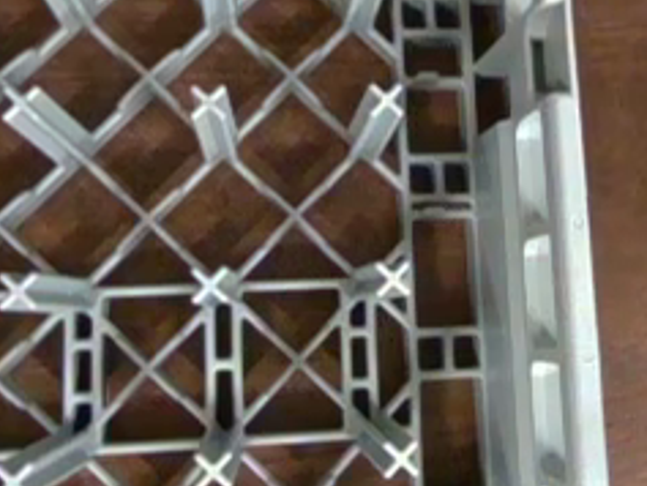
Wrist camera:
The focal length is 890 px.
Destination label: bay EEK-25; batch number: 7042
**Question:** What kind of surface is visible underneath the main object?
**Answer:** It is a brown surface that looks like wood.

**Question:** Check whether the grey dishwasher rack at pixel 517,192 lies at a greater depth than pixel 118,173.
**Answer:** no

**Question:** Is the camera closer to pixel 577,236 than to pixel 290,268?
**Answer:** yes

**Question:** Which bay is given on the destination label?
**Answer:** The label gives bay EEK-25.

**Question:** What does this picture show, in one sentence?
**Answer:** It shows a close view from above of part of a light grey plastic rack with a crisscross grid and upright pegs.

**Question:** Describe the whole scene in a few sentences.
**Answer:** A pale grey plastic rack with an open lattice base fills most of the view. Upright pegs with cross-shaped tips rise from the lattice, and a raised side wall with openings runs along the right. Brown wood-like surface shows through the gaps and beyond the right edge.

